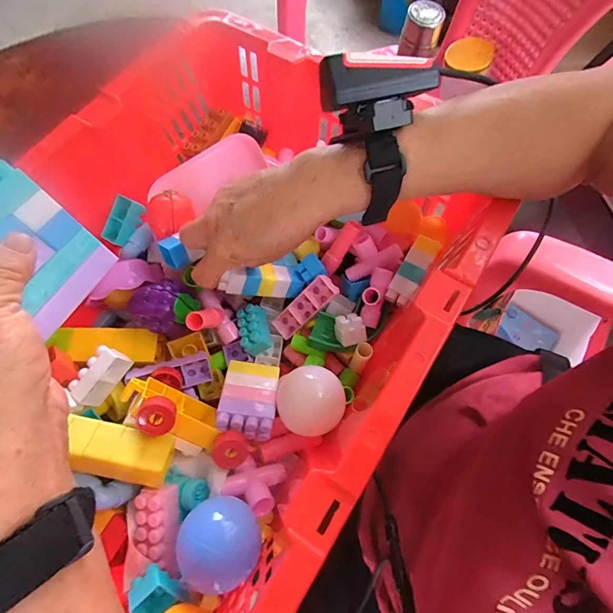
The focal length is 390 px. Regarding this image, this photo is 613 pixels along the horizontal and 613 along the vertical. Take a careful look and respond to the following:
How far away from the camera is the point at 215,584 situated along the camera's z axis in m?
0.257

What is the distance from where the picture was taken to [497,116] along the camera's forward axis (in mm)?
251

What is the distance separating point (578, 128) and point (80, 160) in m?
0.380

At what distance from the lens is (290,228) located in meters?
0.278

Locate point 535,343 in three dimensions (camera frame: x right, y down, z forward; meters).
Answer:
(0.550, 0.089, 0.935)

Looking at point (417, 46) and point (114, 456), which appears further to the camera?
point (417, 46)

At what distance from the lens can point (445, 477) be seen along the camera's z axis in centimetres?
32.2

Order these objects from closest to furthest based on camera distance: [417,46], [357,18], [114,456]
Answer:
[114,456], [417,46], [357,18]

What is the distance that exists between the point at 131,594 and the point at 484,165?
14.58 inches

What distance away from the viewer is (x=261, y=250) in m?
0.291

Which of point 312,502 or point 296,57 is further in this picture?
point 296,57

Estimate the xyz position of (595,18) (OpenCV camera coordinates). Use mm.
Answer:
(423, -420, 568)

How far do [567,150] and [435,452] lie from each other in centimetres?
26.3

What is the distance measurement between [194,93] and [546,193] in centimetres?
34.7

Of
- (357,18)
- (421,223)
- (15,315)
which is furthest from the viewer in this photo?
(357,18)

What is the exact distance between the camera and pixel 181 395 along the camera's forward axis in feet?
1.078

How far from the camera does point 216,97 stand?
41.8 centimetres

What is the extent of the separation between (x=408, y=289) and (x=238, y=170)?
20.2cm

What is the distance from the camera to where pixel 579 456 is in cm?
23.2

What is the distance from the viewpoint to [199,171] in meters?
0.381

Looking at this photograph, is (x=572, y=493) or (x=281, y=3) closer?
(x=572, y=493)

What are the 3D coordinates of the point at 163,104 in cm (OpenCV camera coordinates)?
(-14.2, -20.1, 38.7)

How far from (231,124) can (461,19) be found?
0.564 meters
